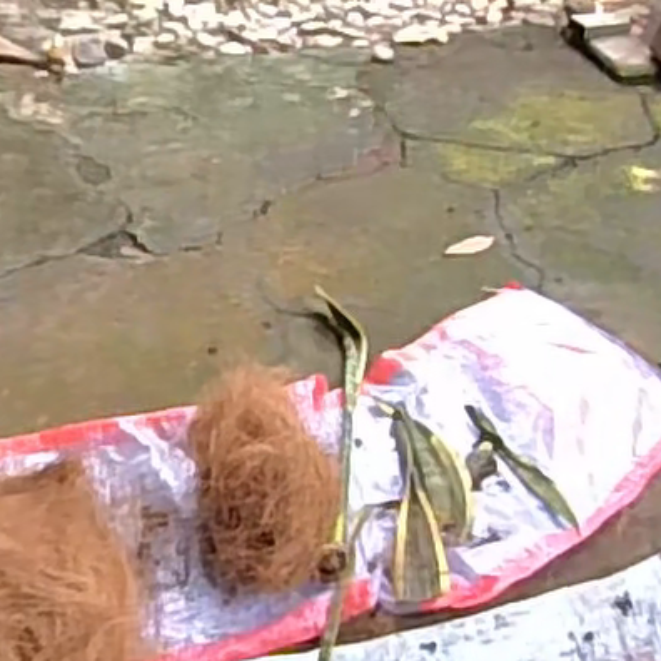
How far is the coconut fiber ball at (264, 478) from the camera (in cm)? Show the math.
Opposite edges: (251, 364), (279, 590)
Real span ≈ 19.1 cm
Apparent span = sqrt((279 - 251)^2 + (590 - 364)^2) = 228 px
Focal length ≈ 1120 px
Depth = focal length * real span / apparent span = 1120 * 19.1 / 228 = 93.8 cm
